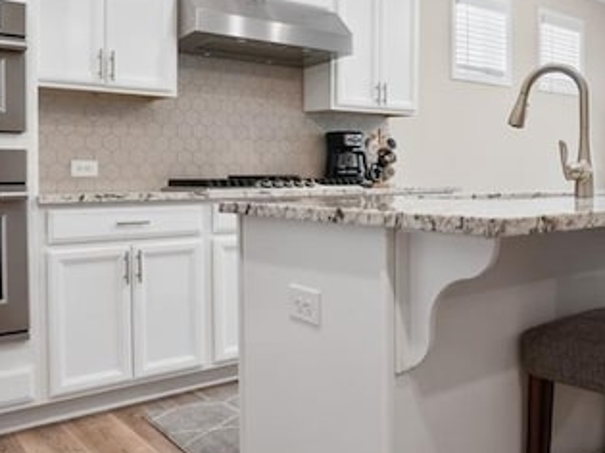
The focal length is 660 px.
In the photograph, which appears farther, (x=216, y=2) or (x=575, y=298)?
(x=216, y=2)

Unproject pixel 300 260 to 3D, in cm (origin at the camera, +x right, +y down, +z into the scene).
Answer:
(0, 8, 156)

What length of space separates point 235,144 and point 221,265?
91 centimetres

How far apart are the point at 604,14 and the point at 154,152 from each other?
185 inches

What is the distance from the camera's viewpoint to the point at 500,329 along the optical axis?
4.98 ft

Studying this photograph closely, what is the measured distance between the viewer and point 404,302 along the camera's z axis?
1318 millimetres

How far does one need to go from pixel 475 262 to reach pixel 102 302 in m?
2.17

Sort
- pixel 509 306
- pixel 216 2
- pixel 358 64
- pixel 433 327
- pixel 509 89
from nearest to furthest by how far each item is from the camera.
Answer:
pixel 433 327
pixel 509 306
pixel 216 2
pixel 358 64
pixel 509 89

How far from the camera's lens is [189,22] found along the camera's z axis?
10.4 ft

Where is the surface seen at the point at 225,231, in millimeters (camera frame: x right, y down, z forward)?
(-354, 17, 3237)

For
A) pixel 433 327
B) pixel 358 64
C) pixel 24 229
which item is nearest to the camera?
pixel 433 327

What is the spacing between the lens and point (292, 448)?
1655mm

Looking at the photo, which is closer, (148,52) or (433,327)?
(433,327)

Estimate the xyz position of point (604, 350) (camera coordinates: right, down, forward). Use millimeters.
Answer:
(644, 266, 1351)

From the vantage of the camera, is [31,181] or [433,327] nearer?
[433,327]

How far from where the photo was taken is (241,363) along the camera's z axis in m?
1.86

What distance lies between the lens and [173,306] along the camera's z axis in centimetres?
315

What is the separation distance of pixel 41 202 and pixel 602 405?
219cm

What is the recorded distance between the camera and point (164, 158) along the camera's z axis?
365cm

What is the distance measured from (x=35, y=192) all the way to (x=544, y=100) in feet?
14.2

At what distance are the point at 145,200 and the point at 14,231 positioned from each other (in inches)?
20.7

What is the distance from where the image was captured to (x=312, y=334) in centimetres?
155

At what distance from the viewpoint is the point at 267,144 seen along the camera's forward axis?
3995 millimetres
